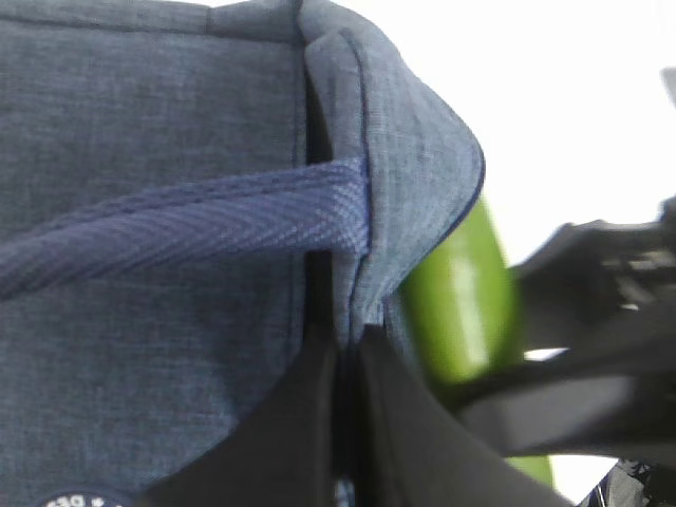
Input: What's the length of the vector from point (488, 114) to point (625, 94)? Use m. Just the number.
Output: 0.222
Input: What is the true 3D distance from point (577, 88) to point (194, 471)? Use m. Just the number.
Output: 0.545
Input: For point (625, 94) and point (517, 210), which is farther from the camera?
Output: point (625, 94)
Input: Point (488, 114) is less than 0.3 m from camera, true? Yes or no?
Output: no
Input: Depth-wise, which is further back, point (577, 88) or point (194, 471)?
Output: point (577, 88)
